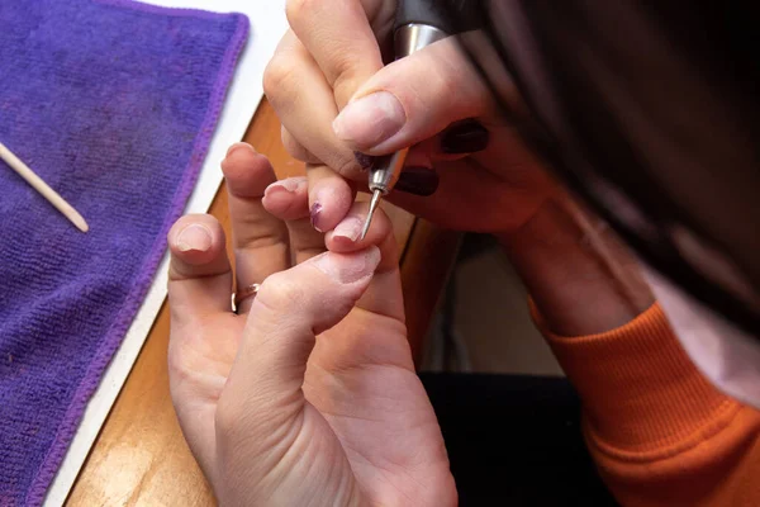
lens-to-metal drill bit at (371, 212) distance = 0.271m.
